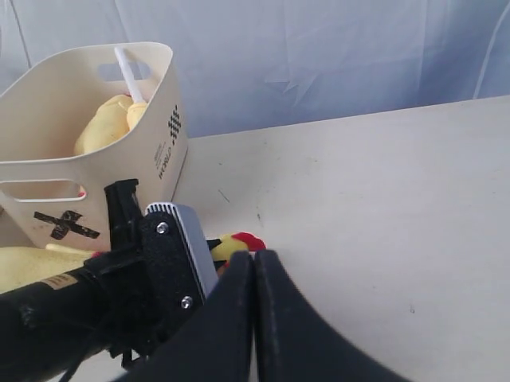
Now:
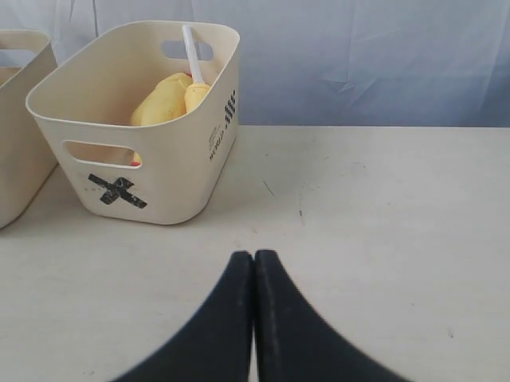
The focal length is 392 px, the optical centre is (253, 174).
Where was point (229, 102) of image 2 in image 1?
[173, 117]
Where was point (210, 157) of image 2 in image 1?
[160, 176]
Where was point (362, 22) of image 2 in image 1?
[294, 22]
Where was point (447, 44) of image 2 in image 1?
[377, 32]
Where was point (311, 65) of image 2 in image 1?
[253, 70]
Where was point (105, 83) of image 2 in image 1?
[42, 117]
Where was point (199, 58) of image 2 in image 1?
[138, 77]
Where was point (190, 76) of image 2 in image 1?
[129, 96]
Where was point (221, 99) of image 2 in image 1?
[162, 116]
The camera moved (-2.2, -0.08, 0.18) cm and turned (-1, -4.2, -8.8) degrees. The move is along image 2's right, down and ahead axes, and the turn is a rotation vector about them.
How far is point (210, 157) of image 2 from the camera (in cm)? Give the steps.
Match in image 1: (160, 176)
Lens distortion: small
Corrected for the turn = (160, 176) rotated by (1, 4.2, 8.8) degrees = (191, 157)
Parallax in x = 191 − 210 = -19 px
Pixels from centre = 191 − 253 = -62 px
Depth = (focal length × move right − pixels from centre × move ahead) ÷ parallax = (392 × (-2.2) − (-62) × 0.18) ÷ (-19) = (-862.4 − (-11.16)) ÷ (-19) = -851.24 ÷ (-19) = 44.8 cm
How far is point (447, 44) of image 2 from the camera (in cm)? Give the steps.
Match in image 1: (377, 32)
Lens distortion: small
Corrected for the turn = (377, 32) rotated by (1, 4.2, 8.8) degrees = (432, 44)
Parallax in x = 432 − 447 = -15 px
Pixels from centre = 432 − 253 = 179 px
Depth = (focal length × move right − pixels from centre × move ahead) ÷ parallax = (392 × (-2.2) − 179 × 0.18) ÷ (-15) = (-862.4 − 32.22) ÷ (-15) = -894.62 ÷ (-15) = 59.6 cm
